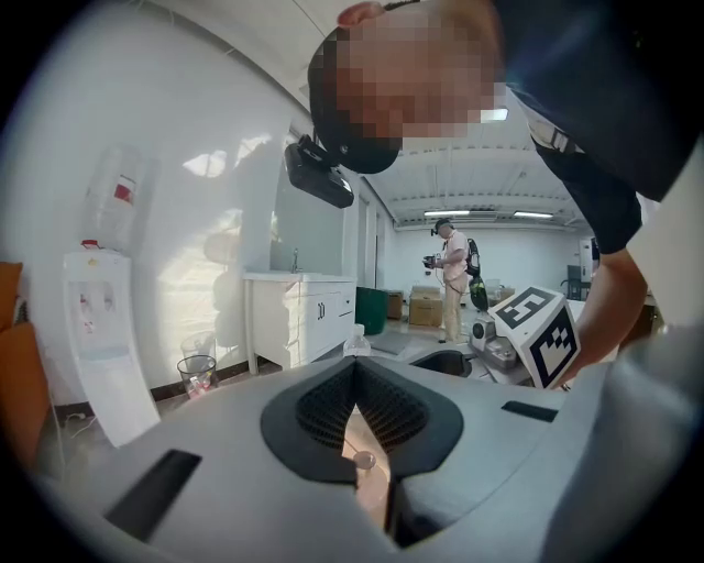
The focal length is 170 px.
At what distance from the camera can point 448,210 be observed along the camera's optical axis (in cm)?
381.0

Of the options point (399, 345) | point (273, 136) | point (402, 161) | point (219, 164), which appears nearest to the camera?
point (219, 164)

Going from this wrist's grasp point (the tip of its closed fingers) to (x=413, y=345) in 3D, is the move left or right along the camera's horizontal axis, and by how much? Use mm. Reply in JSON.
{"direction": "right", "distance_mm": 769}

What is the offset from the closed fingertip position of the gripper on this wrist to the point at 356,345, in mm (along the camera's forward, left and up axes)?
(263, -6, -104)

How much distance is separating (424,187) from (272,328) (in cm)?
409.5

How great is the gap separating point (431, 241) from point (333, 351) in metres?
4.420

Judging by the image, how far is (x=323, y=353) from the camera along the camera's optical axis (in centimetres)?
132.0

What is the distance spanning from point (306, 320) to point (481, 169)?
393.9cm

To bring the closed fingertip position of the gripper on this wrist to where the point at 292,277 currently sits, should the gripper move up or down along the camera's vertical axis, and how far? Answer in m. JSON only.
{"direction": "up", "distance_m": 0.062}

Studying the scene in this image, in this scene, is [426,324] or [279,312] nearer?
[279,312]

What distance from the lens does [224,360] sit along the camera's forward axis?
1.013 metres

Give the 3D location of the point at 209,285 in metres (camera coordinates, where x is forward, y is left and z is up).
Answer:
(0.942, 0.974, -0.043)

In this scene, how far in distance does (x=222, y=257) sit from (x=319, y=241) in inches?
55.76

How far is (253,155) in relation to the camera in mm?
1118

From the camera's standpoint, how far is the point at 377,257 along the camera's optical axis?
14.631ft

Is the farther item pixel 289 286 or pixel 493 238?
pixel 493 238

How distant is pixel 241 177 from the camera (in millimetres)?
1068

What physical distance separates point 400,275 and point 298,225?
389.1 cm

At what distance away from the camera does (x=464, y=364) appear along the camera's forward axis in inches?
6.04

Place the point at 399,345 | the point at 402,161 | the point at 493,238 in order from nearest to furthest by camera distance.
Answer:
the point at 399,345 < the point at 402,161 < the point at 493,238

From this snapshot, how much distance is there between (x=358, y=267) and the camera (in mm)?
3522

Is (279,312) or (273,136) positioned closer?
(279,312)

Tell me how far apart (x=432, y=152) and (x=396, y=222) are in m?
2.823

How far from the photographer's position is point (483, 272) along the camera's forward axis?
4200 millimetres

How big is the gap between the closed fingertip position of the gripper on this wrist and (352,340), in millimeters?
288

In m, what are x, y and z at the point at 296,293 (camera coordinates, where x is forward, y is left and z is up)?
(1.036, 0.351, -0.090)

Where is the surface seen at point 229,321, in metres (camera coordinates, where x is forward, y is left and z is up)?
(1.071, 0.917, -0.322)
